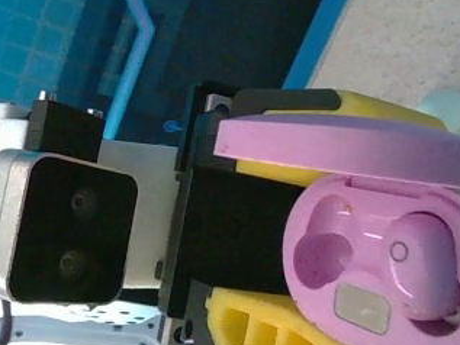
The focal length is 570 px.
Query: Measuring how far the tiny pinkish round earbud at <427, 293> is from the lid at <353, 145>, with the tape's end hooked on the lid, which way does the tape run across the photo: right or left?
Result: right
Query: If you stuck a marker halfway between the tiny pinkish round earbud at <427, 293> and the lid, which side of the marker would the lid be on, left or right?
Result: left
